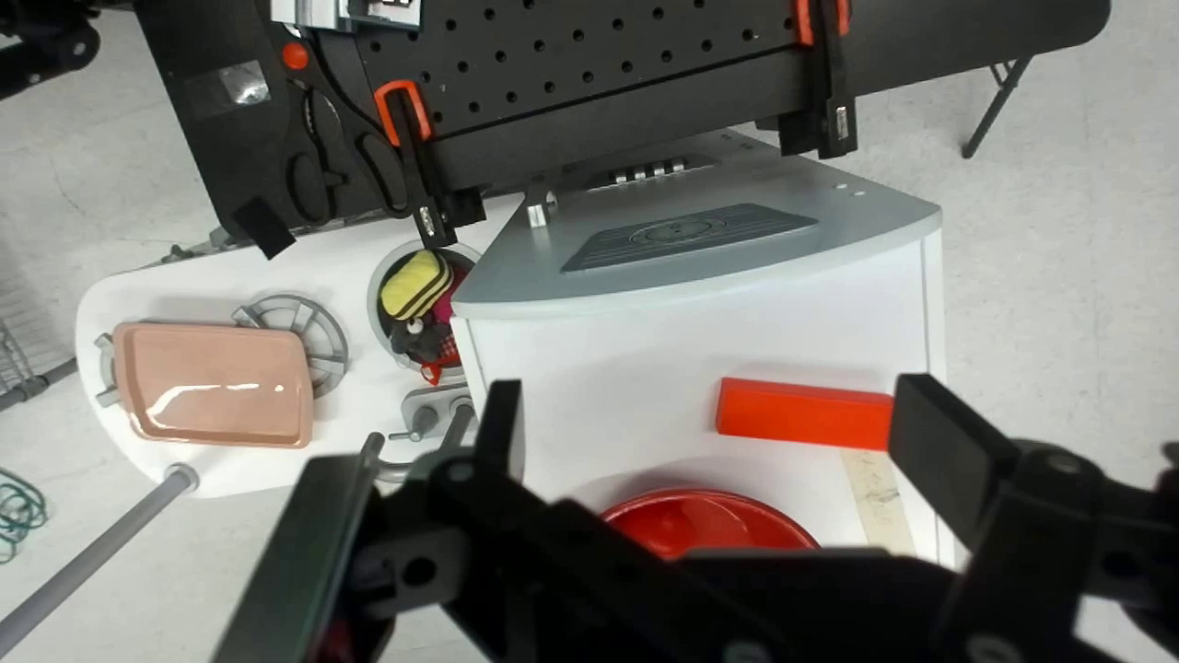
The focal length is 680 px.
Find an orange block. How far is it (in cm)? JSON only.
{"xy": [771, 411], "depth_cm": 36.5}
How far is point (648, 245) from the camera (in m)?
0.37
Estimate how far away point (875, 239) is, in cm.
31.1
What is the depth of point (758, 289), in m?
0.35
